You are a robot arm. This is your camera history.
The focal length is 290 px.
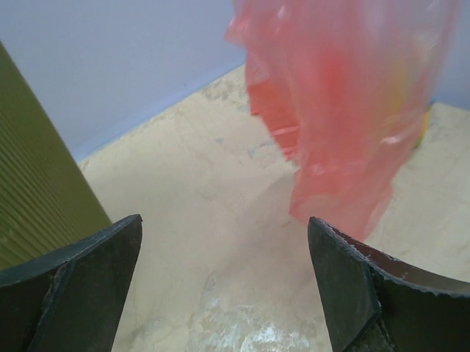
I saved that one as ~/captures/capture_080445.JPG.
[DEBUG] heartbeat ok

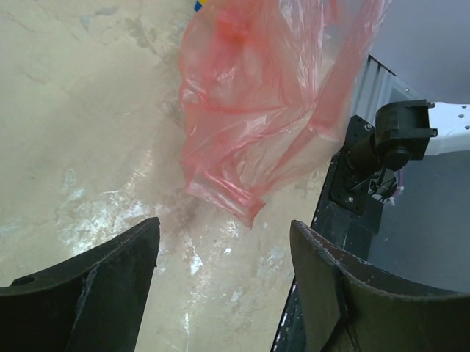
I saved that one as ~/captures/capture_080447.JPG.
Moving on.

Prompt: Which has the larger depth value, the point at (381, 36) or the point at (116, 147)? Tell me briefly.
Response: The point at (381, 36), I'd say.

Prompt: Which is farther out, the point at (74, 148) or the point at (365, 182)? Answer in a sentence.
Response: The point at (365, 182) sits farther back.

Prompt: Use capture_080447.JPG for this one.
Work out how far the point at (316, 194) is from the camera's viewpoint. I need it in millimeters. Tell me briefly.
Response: Looks like 484 mm.

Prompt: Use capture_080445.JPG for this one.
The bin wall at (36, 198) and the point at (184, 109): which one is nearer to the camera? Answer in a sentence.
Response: Pretty sure it's the bin wall at (36, 198).

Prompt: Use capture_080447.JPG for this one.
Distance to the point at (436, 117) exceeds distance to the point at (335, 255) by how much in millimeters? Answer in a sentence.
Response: The gap is 295 mm.

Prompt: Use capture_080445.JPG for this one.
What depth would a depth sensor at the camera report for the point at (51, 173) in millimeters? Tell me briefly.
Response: Approximately 241 mm.

